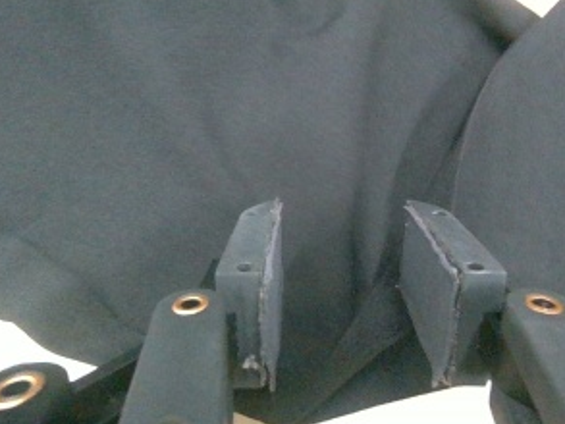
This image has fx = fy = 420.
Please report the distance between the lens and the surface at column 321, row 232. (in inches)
roughly 6.4 inches

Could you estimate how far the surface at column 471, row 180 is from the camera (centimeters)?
roughly 17.4 centimeters

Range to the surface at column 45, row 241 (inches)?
roughly 5.7 inches

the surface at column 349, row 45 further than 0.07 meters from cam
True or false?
true

